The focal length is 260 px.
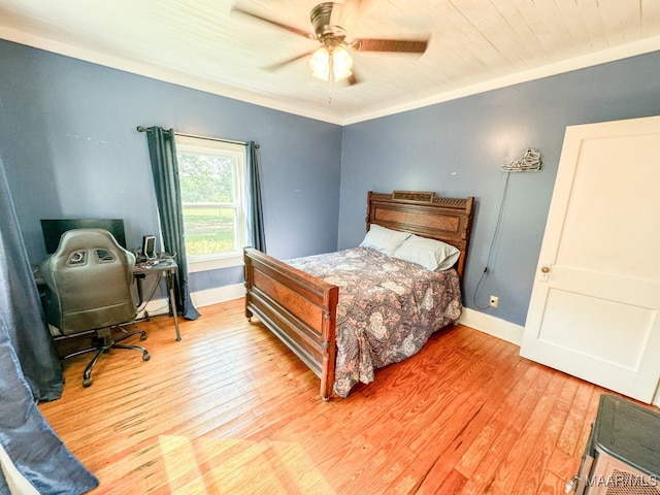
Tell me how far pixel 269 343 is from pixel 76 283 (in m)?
1.55

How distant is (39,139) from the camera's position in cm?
222

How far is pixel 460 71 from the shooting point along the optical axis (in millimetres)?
2469

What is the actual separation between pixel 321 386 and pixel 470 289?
2.04 metres

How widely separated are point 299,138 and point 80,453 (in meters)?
3.68

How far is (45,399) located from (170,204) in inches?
71.2

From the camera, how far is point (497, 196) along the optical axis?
2709 mm

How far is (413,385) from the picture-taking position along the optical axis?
6.81ft

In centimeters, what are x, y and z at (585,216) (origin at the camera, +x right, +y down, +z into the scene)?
(200, -25, 206)

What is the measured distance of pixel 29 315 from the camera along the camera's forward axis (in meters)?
1.75

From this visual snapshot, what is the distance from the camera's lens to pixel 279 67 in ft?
6.71

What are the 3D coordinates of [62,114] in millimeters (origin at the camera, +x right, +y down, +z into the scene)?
(-2318, -1148, 2279)

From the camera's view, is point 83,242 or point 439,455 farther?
point 83,242

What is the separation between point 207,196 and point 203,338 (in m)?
1.67

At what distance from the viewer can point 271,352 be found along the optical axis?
2441 mm

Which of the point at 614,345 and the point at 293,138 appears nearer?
the point at 614,345

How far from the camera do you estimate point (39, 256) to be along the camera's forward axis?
2.33m

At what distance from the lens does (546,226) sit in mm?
2289

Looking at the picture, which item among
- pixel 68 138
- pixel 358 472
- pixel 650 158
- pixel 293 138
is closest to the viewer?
pixel 358 472

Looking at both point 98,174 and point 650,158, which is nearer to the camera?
point 650,158

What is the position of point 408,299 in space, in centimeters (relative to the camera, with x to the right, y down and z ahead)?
(70, 46, 232)

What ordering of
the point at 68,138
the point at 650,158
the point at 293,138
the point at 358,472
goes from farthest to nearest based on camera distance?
the point at 293,138, the point at 68,138, the point at 650,158, the point at 358,472

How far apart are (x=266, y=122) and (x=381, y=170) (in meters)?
1.68
